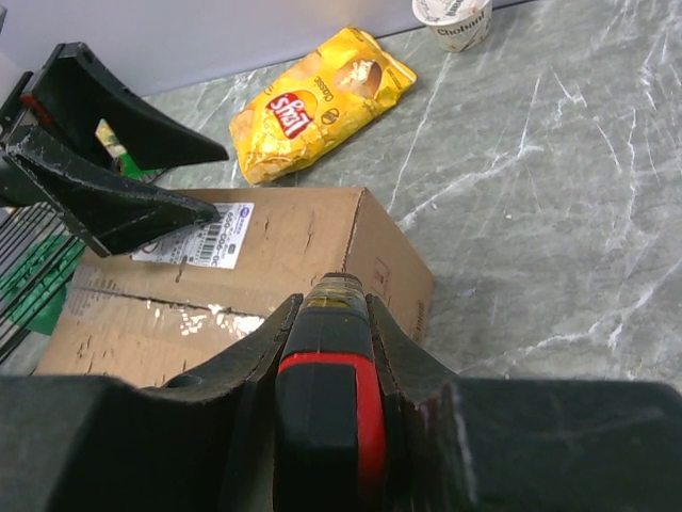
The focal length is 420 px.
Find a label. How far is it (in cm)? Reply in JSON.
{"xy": [214, 244], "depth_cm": 29.7}
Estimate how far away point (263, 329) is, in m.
0.111
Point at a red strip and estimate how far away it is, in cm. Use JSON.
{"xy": [368, 392], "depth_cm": 8.0}
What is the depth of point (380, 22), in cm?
56.6
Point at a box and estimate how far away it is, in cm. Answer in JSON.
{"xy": [141, 322], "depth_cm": 30.0}
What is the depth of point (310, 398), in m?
0.077
